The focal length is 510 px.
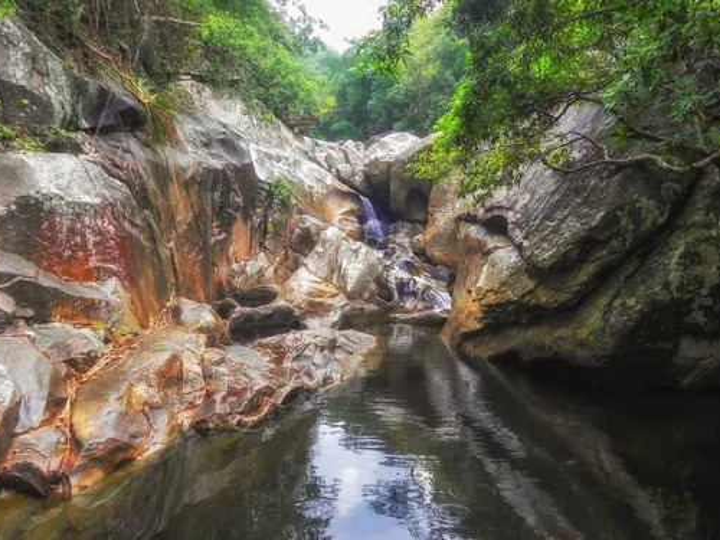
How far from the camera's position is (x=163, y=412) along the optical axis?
5795 mm

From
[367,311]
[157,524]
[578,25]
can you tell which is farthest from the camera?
[367,311]

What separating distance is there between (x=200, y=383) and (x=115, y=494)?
2.07 m

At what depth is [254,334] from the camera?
10.9m

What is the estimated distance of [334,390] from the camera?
8.02 metres

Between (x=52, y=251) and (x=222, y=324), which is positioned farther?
(x=222, y=324)

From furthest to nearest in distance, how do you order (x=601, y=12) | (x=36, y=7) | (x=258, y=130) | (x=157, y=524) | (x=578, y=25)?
(x=258, y=130) → (x=36, y=7) → (x=578, y=25) → (x=601, y=12) → (x=157, y=524)

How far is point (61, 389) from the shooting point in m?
5.17

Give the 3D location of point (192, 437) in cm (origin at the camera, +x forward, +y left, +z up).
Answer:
(591, 195, -194)

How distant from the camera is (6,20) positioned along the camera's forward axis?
23.0 ft

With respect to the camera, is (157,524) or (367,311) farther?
(367,311)

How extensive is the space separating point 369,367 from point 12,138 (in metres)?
6.48

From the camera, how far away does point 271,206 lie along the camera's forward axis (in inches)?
595

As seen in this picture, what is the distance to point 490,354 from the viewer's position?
983 cm

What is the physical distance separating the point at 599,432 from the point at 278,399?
4.15m

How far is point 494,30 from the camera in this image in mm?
6533

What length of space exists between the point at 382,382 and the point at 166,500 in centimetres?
450

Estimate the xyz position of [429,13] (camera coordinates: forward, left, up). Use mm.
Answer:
(6074, -843, 3087)

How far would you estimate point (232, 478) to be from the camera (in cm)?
506

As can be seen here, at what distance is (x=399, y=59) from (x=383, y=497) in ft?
15.9

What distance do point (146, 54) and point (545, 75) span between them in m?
8.08

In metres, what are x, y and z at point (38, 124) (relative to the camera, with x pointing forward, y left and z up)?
(7.09, 4.47, 2.02)

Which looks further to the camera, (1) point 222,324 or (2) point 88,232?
(1) point 222,324
